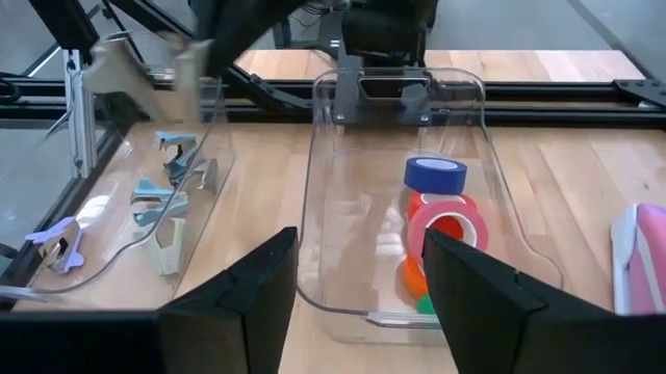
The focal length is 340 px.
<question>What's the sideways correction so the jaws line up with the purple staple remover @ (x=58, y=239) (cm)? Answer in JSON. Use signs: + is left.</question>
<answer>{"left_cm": 27.3}</answer>
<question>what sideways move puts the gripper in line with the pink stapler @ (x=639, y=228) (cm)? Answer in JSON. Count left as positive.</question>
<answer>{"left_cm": -26.3}</answer>
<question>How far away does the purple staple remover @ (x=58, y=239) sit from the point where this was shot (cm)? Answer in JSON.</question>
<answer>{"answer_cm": 32.2}</answer>
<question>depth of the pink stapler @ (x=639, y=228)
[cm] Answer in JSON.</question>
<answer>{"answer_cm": 29.7}</answer>
